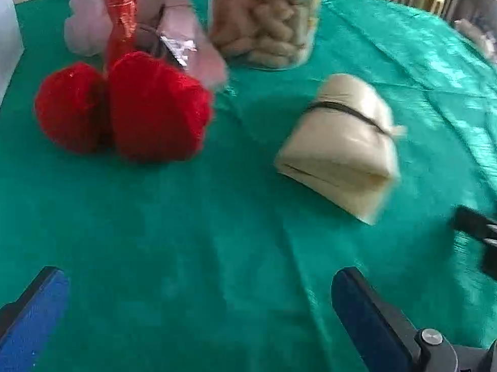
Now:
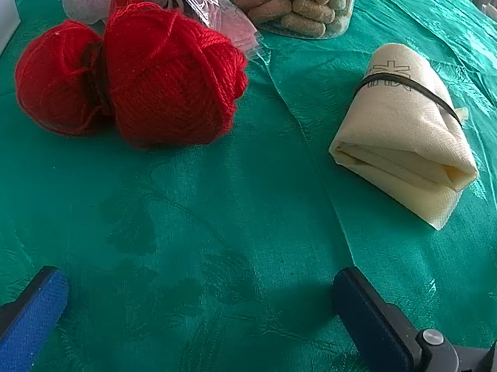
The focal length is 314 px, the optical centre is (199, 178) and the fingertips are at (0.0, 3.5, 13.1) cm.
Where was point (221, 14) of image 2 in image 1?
[196, 56]
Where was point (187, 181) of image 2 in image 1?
[169, 191]
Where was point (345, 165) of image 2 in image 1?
[288, 175]
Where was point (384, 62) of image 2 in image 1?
[328, 91]
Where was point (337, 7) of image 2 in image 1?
[296, 42]
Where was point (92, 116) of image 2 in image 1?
[97, 139]
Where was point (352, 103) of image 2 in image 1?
[295, 126]
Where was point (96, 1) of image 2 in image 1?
[94, 38]
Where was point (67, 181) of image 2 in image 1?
[77, 191]
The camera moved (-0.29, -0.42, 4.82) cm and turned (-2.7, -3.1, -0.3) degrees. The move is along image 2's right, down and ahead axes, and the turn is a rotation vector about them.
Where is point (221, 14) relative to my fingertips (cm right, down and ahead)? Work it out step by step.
In image 1: (196, 56)
Lens distortion: too large to triangulate
Depth by eye ≈ 15.5 cm
Right of the camera ≈ 1.2 cm
Down from the camera ≈ -9.0 cm
From the fingertips = (right, down, depth) - fingertips = (1.2, -9.0, 15.5) - (0.0, 3.5, 13.1) = (1.2, -12.5, 2.4) cm
Between the fingers? no
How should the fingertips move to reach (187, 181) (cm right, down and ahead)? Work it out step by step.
In image 1: (169, 191)
Lens distortion: small
Corrected for the turn = (169, 191) rotated by (2.7, 3.1, 0.3) degrees = (186, 176)
Parallax in y = 176 - 181 = -5 px, too small to triangulate
Depth by eye ≈ 13.6 cm
Right of the camera = (x - centre x) × depth / focal length = (187 - 199) × 13.6 / 314 = -0.5 cm
Down from the camera = (y - centre y) × depth / focal length = (181 - 178) × 13.6 / 314 = 0.1 cm
From the fingertips = (right, down, depth) - fingertips = (-0.5, 0.1, 13.6) - (0.0, 3.5, 13.1) = (-0.5, -3.4, 0.5) cm
Between the fingers? no
